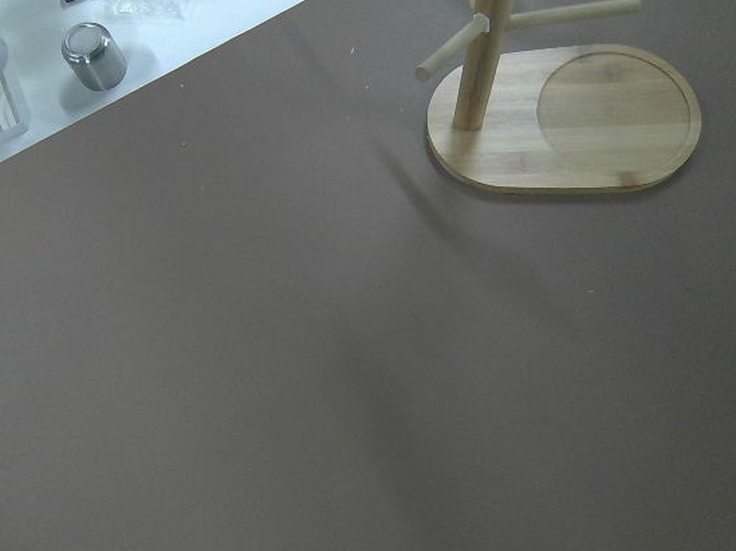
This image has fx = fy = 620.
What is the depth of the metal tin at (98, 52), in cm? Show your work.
Real size ≈ 5.6 cm
Opposite edges: (72, 70), (115, 42)
Size in the image = √((115 − 72)² + (70 − 42)²) = 51 px
Depth = focal length × real size ÷ size in the image = 620 × 5.6 ÷ 51 = 68.1 cm
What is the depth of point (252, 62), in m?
0.58
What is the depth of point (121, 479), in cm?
46.9
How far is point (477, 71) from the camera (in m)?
0.45
